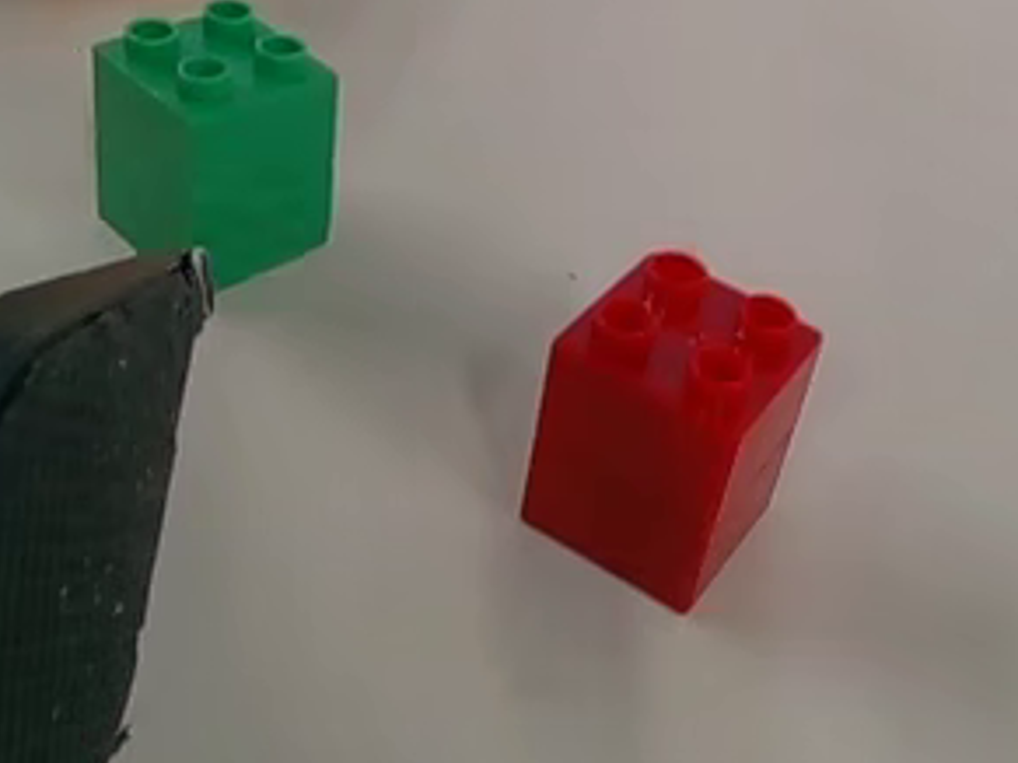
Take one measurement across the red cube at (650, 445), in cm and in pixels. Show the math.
Physical size ≈ 4.7 cm
Edges: (595, 562), (727, 287)
Apparent size = sqrt((727 - 595)^2 + (562 - 287)^2) = 305 px
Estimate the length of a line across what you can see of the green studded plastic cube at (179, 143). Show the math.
Physical size ≈ 4.1 cm
Edges: (96, 143), (334, 143)
Apparent size = 334 - 96 = 238 px
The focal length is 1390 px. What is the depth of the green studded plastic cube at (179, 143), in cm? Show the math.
Depth = focal length * physical size / apparent size = 1390 * 4.1 / 238 = 23.9 cm
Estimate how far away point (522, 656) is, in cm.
20.2
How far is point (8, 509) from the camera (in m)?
0.069
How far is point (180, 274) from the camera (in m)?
0.100
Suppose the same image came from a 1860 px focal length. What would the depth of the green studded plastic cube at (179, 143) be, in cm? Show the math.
Depth = focal length * physical size / apparent size = 1860 * 4.1 / 238 = 32.0 cm
